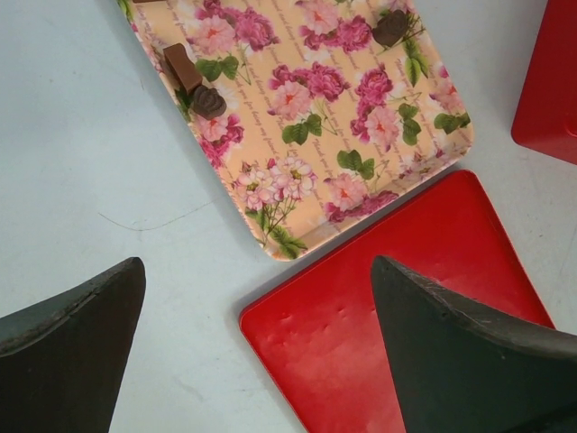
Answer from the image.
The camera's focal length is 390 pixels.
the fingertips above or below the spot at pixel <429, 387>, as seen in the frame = above
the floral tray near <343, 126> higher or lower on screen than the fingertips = higher
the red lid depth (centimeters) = 33.7
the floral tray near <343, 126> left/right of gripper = right
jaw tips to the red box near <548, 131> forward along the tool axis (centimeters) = 17.8
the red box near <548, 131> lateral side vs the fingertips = right
